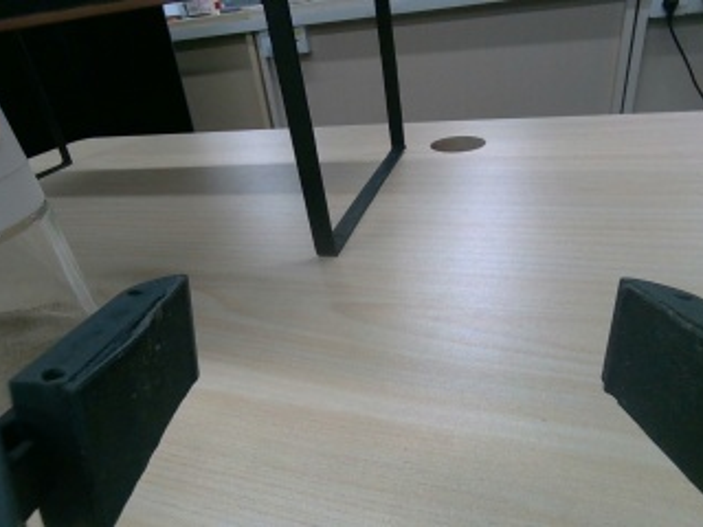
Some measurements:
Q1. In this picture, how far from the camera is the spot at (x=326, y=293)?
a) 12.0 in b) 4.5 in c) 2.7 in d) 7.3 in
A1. a) 12.0 in

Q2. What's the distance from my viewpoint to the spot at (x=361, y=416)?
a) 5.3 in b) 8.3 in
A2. b) 8.3 in

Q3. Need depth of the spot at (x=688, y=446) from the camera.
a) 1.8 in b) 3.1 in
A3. b) 3.1 in

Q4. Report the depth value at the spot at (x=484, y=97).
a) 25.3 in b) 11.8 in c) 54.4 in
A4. c) 54.4 in

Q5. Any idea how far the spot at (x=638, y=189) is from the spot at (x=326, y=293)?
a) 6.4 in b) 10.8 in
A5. b) 10.8 in

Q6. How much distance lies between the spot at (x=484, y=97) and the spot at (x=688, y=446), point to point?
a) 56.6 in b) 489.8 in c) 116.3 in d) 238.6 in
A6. a) 56.6 in

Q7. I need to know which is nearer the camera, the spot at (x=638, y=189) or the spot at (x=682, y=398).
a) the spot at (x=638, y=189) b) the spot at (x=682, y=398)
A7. b) the spot at (x=682, y=398)

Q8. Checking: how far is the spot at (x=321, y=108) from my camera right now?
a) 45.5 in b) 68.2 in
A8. b) 68.2 in

